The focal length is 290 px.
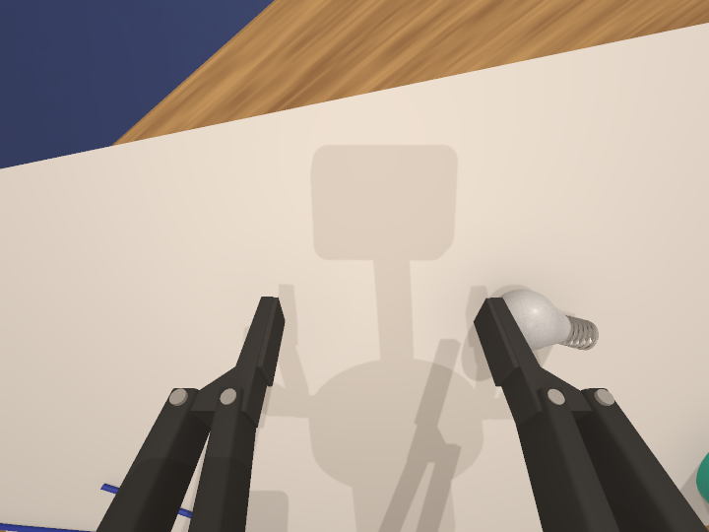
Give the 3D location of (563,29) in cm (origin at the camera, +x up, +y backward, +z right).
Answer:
(9.4, -11.4, 8.3)

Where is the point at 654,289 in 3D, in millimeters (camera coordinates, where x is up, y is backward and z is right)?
(-11, -139, 146)

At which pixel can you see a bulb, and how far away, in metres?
(548,322), 0.116 metres

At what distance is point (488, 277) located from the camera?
0.455 feet

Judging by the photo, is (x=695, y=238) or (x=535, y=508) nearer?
(x=695, y=238)

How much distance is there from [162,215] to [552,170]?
17.8 cm

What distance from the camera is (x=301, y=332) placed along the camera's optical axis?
14.7cm

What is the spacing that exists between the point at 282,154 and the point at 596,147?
13.7 cm

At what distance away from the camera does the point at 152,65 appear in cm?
67.6

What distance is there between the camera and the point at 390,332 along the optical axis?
0.147 m

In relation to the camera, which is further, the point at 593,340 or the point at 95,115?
the point at 95,115

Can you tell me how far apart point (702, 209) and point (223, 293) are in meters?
0.227

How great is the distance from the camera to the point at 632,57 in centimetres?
11.5

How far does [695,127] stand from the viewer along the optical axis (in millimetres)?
121

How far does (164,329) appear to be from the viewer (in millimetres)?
148

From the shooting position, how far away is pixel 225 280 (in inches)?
5.55

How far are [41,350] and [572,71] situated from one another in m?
0.286
